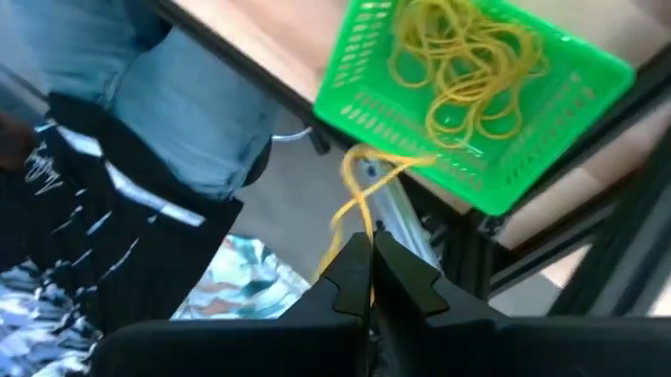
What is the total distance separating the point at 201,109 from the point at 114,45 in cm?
18.7

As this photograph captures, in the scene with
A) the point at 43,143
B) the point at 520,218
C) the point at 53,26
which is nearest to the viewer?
the point at 520,218

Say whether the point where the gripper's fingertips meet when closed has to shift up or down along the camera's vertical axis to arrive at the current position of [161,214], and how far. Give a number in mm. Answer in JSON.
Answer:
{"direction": "down", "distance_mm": 30}

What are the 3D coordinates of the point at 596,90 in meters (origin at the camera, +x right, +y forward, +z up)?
(0.139, 0.185, 0.054)

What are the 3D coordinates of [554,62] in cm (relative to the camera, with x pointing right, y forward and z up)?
(13.8, 22.0, 8.2)

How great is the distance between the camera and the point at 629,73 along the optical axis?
0.166 metres

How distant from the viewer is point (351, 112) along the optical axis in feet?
0.844

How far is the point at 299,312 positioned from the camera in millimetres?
58

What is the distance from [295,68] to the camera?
0.301m

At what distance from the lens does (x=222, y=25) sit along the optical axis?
304 mm

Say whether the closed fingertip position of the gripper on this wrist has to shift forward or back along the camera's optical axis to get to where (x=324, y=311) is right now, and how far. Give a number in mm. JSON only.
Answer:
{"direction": "back", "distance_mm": 50}

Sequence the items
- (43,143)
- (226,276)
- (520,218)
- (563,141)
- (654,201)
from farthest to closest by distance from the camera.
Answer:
(226,276)
(43,143)
(520,218)
(563,141)
(654,201)

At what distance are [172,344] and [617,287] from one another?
0.585 ft

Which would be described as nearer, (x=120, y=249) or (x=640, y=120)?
(x=640, y=120)

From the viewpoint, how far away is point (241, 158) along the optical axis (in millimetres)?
612

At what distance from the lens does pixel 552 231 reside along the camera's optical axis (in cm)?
27.7

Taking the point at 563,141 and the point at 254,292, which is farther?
the point at 254,292

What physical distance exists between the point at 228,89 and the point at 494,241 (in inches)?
16.37

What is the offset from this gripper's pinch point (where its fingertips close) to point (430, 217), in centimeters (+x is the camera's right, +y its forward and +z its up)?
(7.0, 20.3, -0.8)

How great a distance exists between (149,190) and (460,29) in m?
0.567

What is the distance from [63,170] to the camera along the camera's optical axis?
0.608 metres

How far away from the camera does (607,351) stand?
0.115 ft

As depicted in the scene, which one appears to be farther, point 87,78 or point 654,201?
point 87,78

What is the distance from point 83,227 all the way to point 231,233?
4.390ft

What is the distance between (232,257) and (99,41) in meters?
1.483

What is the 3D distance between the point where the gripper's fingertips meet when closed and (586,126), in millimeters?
157

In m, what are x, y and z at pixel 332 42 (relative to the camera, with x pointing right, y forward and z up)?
(-0.007, 0.275, 0.118)
